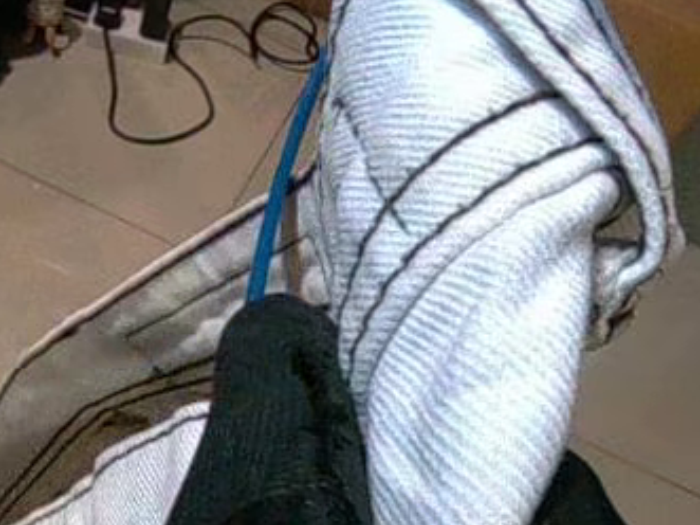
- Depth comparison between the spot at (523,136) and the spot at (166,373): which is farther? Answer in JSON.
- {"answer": "spot at (166,373)"}
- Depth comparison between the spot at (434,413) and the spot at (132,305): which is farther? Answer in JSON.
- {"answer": "spot at (132,305)"}
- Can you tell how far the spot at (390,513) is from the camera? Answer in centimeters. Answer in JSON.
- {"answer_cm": 6.4}
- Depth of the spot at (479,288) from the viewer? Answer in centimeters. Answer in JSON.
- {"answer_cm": 6.5}
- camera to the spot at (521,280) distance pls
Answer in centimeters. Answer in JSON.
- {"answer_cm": 6.4}
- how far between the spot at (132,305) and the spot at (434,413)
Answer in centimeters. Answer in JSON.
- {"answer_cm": 9.3}
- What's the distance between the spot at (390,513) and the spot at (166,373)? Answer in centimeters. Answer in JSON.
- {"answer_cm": 9.6}
